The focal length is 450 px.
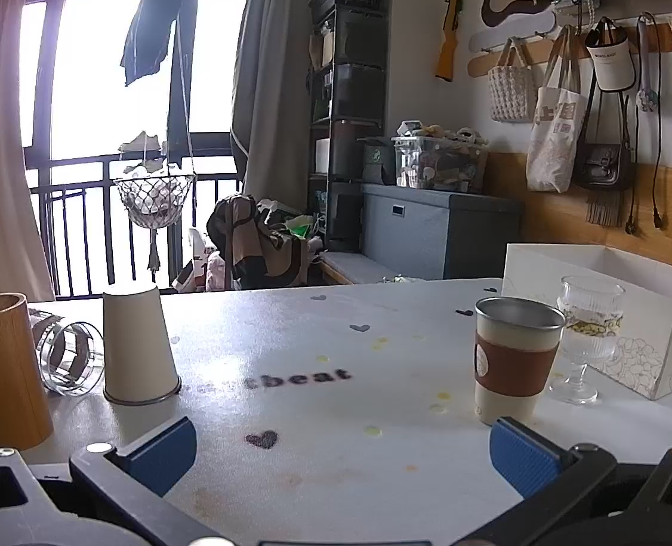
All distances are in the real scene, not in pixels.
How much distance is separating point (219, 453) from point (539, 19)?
1779 millimetres

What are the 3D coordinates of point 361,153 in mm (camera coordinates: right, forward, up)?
(122, 2081, 572)

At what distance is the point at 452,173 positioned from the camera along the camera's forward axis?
5.517 ft

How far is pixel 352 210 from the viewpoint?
213.0cm

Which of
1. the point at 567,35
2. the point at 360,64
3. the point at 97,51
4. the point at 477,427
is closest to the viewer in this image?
the point at 477,427

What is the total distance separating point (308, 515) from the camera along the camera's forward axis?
0.250m

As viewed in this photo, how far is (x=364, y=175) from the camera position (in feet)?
6.646

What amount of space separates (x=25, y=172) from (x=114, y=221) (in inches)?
25.69

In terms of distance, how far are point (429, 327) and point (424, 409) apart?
22.5 centimetres

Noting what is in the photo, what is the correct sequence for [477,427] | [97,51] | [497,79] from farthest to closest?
[97,51] > [497,79] > [477,427]

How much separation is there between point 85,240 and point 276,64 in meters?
1.502

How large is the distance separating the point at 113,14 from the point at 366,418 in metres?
2.844

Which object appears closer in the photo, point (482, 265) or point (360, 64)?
point (482, 265)

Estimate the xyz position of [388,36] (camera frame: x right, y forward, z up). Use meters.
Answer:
(0.251, 1.989, 1.187)

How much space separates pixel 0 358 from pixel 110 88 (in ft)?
8.426

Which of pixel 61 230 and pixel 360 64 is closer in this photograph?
pixel 360 64

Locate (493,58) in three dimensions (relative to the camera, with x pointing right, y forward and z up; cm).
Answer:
(67.0, 168.7, 94.5)

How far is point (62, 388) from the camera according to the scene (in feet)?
1.184

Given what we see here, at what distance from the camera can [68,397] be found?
0.365 metres

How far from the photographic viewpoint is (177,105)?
2.402 meters

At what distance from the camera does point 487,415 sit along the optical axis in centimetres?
36.0

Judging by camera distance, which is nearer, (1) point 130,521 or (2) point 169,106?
(1) point 130,521

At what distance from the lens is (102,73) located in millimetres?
2222
